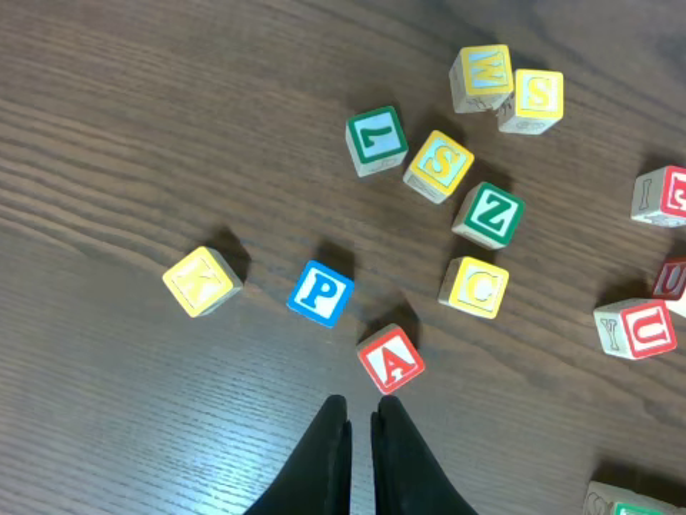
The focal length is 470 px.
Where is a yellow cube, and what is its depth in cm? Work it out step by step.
Location: (203, 283)
Edges: (177, 300), (225, 264)
Apparent size = sqrt((225 - 177)^2 + (300 - 264)^2) = 60 px
True size: about 3.4 cm
Distance from the camera = focal length * true size / apparent size = 470 * 3.4 / 60 = 26.6 cm
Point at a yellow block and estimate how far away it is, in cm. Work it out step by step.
Location: (479, 285)
Edges: (471, 312), (487, 263)
Apparent size = sqrt((487 - 471)^2 + (312 - 263)^2) = 52 px
True size: about 3.0 cm
Distance from the camera = focal length * true size / apparent size = 470 * 3.0 / 52 = 27.1 cm
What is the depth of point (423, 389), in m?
0.298
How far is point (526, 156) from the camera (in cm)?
31.2
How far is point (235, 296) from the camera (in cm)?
29.5
